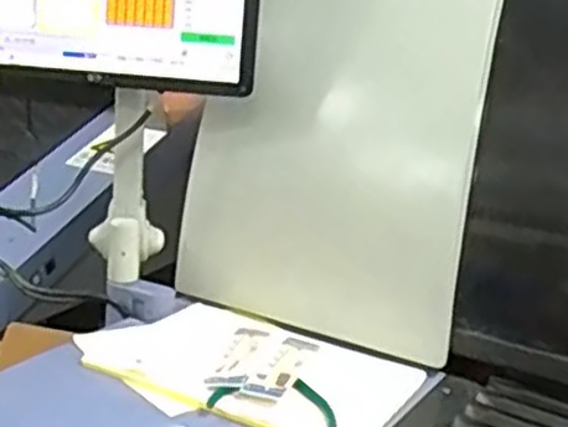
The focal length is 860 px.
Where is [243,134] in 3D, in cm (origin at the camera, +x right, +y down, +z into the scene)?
(-5.5, -10.7, 117.2)

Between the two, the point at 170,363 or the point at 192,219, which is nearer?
the point at 170,363

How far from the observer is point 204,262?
3.871 feet

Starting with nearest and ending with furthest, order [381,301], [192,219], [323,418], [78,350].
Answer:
1. [323,418]
2. [78,350]
3. [381,301]
4. [192,219]

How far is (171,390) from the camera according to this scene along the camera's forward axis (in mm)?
895

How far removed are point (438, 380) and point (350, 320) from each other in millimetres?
127

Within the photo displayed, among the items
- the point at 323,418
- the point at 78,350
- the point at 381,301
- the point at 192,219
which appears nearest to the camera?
the point at 323,418

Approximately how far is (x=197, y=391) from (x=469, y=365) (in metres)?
0.343

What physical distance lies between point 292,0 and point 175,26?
175 millimetres

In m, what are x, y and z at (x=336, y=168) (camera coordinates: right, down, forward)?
(0.067, -0.058, 1.115)

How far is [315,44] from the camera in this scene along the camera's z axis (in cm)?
112.8

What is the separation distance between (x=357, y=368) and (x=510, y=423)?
0.576 feet

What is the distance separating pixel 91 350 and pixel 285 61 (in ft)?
1.487

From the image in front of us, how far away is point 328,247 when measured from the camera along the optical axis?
1.114 m

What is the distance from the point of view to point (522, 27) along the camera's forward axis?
1.069 m

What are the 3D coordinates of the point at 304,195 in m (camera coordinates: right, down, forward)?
(0.026, -0.024, 1.131)

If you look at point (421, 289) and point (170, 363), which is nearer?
point (170, 363)

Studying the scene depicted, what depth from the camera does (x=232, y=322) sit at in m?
1.098

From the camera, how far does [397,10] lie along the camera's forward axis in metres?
1.083

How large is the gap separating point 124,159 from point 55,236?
26.06 inches

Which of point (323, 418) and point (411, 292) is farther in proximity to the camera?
point (411, 292)

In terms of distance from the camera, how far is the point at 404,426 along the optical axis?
90.5cm

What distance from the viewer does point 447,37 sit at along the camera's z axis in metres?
1.052
